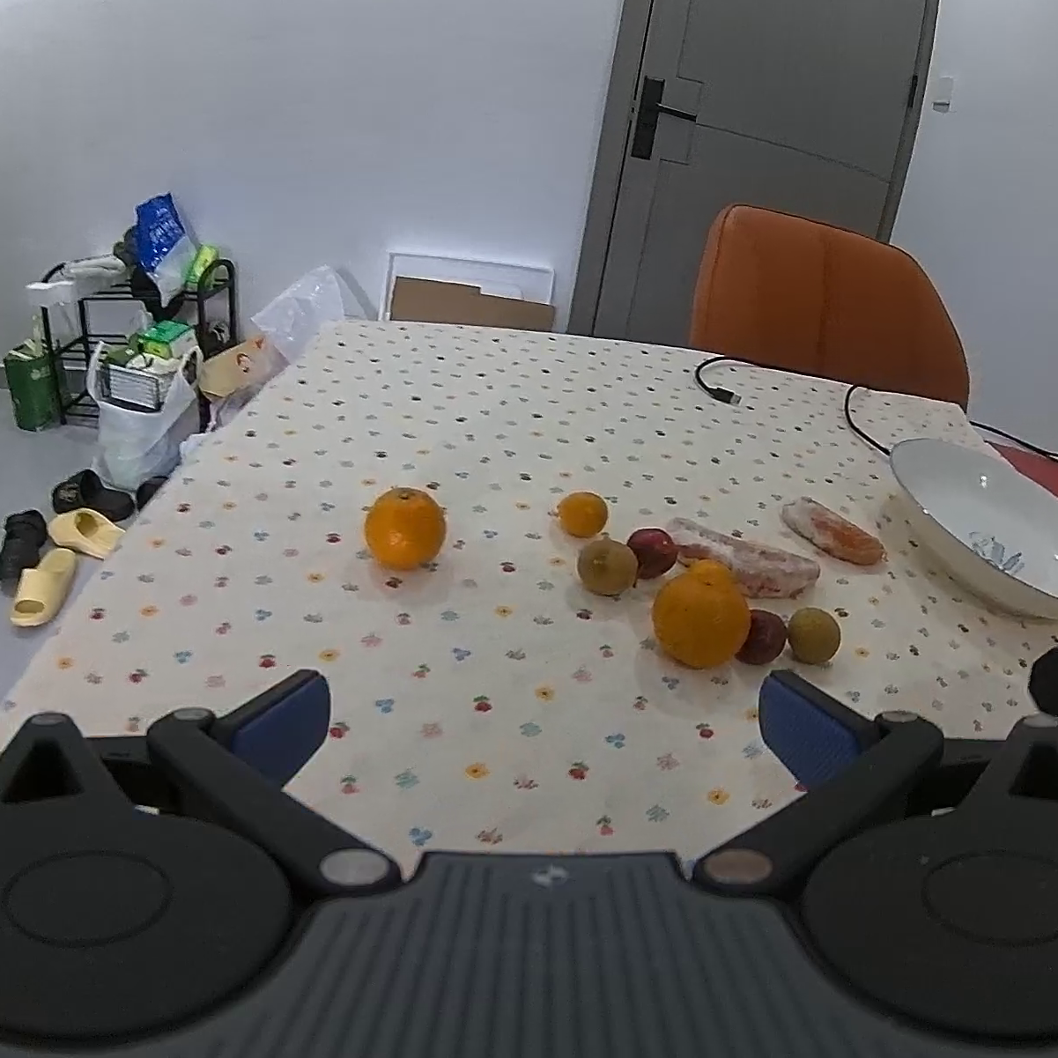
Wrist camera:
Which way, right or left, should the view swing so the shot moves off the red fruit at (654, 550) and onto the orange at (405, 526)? left
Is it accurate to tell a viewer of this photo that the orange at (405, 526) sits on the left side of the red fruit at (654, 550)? yes
